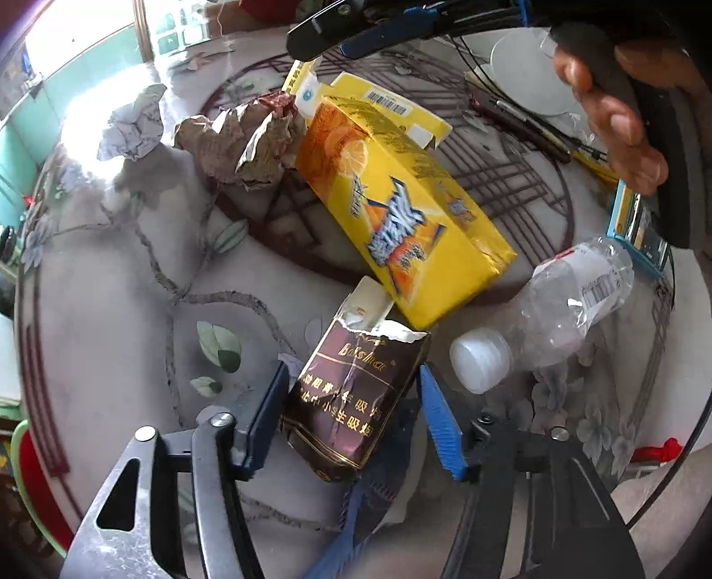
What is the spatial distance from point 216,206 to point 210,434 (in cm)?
14.8

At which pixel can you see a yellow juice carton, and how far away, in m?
[400,213], 0.119 m

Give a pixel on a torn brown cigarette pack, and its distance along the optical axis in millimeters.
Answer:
(351,401), 100 millimeters

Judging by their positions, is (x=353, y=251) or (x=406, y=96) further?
(x=406, y=96)

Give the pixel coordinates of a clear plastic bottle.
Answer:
(565,294)

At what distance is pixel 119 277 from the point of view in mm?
133

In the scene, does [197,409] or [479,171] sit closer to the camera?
[197,409]

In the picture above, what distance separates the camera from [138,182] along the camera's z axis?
6.32 inches

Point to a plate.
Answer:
(529, 79)

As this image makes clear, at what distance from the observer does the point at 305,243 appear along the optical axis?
16.0 centimetres

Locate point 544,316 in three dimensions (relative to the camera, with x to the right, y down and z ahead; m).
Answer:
(0.115, 0.014, 0.132)

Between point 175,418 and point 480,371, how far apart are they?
6.22 inches

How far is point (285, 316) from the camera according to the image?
143 mm

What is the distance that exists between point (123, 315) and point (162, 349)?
0.131 ft

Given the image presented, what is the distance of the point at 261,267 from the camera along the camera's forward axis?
0.151 meters

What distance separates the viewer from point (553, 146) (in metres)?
0.261

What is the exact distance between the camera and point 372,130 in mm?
116

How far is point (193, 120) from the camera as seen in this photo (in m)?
0.114

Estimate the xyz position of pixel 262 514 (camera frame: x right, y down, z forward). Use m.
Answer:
(-0.046, 0.115, 0.102)

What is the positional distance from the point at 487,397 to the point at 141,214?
0.874 ft

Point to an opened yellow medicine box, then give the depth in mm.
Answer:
(382, 102), 186 mm

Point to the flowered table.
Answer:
[111,312]
